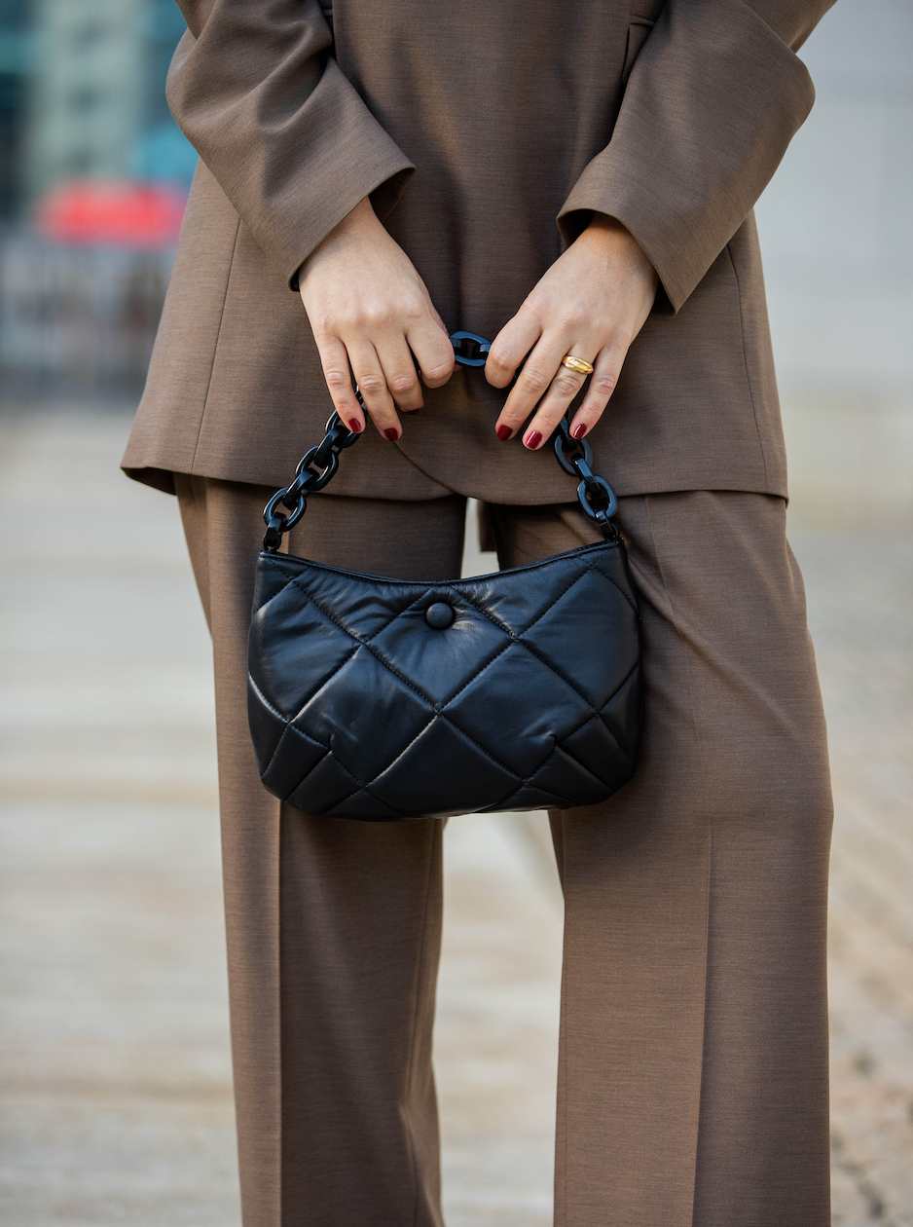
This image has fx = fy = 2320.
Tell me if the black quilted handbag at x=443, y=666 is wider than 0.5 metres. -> no
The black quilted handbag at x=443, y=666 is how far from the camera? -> approximately 1.54 metres
